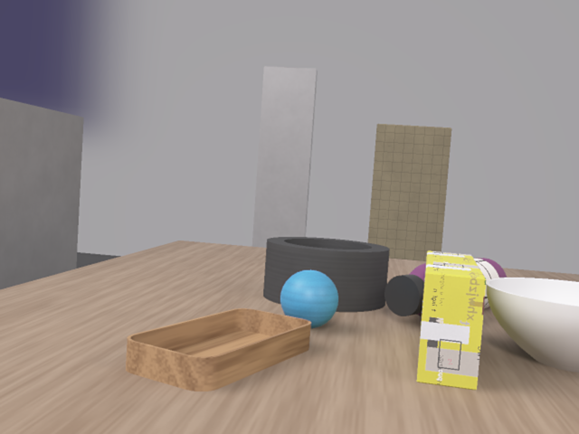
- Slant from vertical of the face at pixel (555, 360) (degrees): 52
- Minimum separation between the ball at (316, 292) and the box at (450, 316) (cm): 5.6
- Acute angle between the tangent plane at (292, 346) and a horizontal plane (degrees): 90
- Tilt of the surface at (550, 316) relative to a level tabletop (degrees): 75
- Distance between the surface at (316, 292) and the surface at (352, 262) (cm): 8.5
